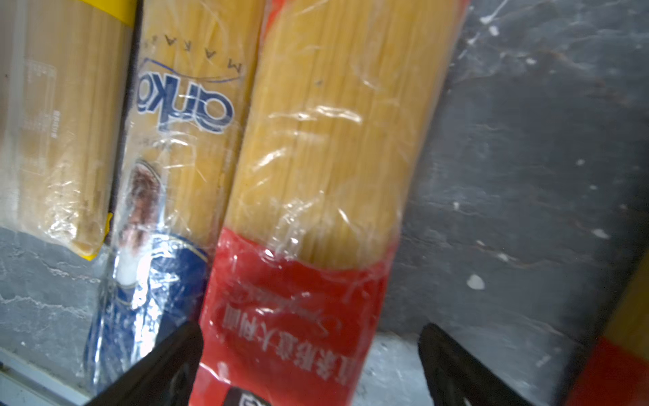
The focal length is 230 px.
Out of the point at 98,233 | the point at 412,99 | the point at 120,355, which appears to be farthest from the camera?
the point at 98,233

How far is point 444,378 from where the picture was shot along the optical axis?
0.081 metres

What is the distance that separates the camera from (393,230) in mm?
95

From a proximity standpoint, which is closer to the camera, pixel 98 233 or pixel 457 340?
pixel 457 340

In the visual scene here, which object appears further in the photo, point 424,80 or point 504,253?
point 504,253

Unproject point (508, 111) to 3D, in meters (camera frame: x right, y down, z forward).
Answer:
(0.093, -0.040, 0.106)

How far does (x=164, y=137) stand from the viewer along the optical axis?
102 mm

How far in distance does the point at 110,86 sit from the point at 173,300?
0.120 m

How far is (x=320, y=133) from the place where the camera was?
9.0 centimetres

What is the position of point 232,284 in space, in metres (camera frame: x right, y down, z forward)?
(-0.035, 0.034, 0.103)

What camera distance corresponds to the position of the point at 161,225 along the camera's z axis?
10.4cm

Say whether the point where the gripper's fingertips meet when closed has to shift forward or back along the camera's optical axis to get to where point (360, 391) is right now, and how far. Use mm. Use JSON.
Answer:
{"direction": "forward", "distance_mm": 32}

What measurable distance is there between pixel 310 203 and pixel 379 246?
0.033 metres

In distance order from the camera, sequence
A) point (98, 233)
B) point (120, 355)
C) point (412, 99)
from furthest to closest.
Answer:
point (98, 233) > point (120, 355) > point (412, 99)

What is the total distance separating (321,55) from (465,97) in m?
0.074

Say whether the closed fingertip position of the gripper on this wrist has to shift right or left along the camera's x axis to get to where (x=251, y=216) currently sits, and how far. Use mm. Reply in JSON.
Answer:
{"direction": "left", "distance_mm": 25}

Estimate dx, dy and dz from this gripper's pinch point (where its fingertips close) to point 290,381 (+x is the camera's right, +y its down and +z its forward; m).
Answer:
(-0.007, 0.021, 0.003)

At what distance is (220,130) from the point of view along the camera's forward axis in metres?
0.106

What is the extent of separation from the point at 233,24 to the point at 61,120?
4.27 inches

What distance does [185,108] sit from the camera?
0.330ft

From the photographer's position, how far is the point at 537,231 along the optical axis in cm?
10.7

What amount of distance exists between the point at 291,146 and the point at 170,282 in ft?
0.268

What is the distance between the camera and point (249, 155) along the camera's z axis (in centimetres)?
10.1

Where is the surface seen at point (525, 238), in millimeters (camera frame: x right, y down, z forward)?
(103, 16, 108)

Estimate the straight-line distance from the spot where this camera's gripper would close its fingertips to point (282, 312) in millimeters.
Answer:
13

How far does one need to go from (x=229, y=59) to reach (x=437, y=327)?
13.7 cm

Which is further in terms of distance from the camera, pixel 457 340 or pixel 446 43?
pixel 457 340
